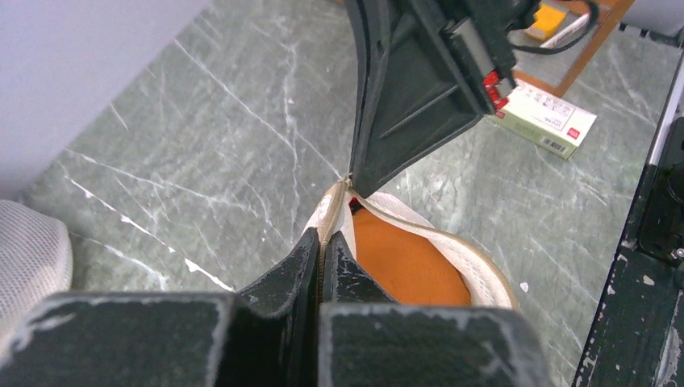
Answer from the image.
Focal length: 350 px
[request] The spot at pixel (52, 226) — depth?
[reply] From the viewpoint of this photo, the spot at pixel (52, 226) is 406 millimeters away.
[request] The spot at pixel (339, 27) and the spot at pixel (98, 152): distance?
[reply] The distance from the spot at pixel (339, 27) to the spot at pixel (98, 152) is 413 millimeters.
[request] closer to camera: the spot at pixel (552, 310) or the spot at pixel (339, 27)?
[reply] Between the spot at pixel (552, 310) and the spot at pixel (339, 27), the one more in the foreground is the spot at pixel (552, 310).
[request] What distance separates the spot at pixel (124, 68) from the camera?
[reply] From the viewpoint of this photo, the spot at pixel (124, 68) is 536 millimeters away.
